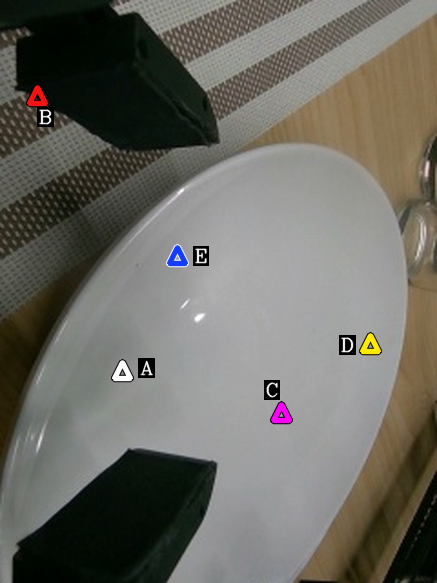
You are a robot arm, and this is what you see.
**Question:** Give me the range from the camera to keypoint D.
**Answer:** about 21 centimeters

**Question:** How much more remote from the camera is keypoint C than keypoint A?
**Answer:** about 7 centimeters

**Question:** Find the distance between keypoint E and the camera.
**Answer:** about 13 centimeters

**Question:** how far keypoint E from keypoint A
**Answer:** about 4 centimeters

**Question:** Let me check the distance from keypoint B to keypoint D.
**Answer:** about 20 centimeters

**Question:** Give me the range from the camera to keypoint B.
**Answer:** about 7 centimeters

